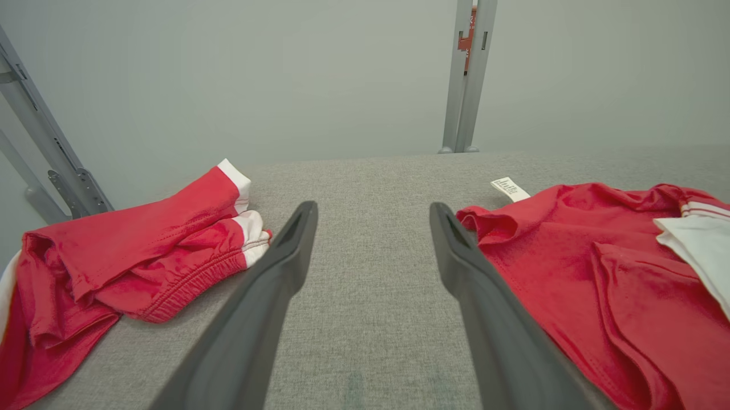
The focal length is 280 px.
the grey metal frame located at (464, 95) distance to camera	0.65 meters
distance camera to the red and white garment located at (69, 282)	0.21 meters
